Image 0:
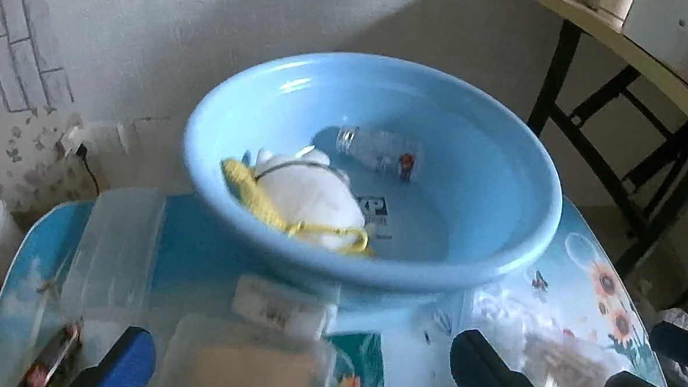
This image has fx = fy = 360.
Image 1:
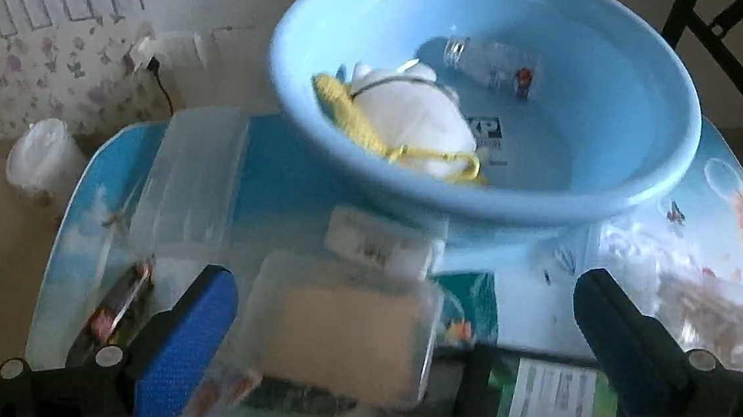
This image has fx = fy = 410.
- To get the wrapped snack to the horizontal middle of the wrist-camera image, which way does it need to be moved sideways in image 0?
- Right.
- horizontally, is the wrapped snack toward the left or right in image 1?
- Left.
